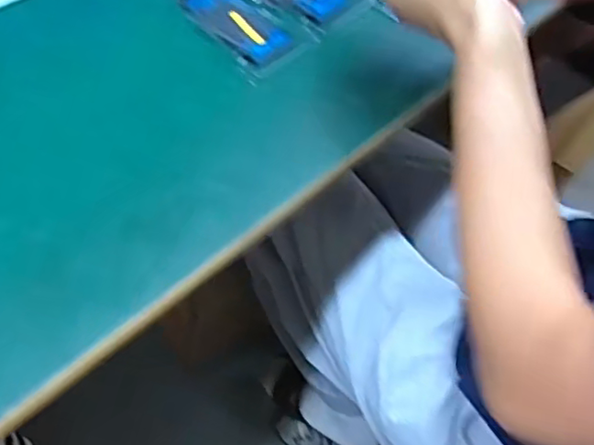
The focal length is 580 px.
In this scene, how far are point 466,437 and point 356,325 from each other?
13.8 cm

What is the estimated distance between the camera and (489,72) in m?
0.376

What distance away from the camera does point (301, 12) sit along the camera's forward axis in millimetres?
506

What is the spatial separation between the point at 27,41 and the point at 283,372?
67.6cm

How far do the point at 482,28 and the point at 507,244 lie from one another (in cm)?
13.4

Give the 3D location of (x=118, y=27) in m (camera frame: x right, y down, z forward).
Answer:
(-0.149, -0.163, 0.458)

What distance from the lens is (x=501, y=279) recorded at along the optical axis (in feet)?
1.219

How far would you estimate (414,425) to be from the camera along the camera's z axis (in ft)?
1.830

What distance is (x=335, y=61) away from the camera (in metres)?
0.493

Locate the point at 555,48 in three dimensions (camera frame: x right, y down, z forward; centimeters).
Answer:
(49.7, -34.6, 123.9)

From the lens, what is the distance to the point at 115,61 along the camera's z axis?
44.9cm

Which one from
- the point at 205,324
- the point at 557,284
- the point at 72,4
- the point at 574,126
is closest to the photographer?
the point at 557,284

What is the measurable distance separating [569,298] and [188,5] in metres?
0.353

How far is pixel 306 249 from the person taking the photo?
2.196 feet

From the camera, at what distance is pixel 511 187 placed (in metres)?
0.368

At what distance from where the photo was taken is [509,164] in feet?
1.212

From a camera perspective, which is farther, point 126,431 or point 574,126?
point 574,126

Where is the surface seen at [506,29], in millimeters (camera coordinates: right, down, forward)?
(126, -120, 382)

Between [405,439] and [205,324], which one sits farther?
[205,324]

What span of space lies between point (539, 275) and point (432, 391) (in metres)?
0.242

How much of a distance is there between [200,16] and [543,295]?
32.8 cm

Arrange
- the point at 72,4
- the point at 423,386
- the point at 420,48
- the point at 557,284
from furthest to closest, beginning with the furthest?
the point at 423,386
the point at 420,48
the point at 72,4
the point at 557,284

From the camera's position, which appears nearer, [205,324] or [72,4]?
[72,4]
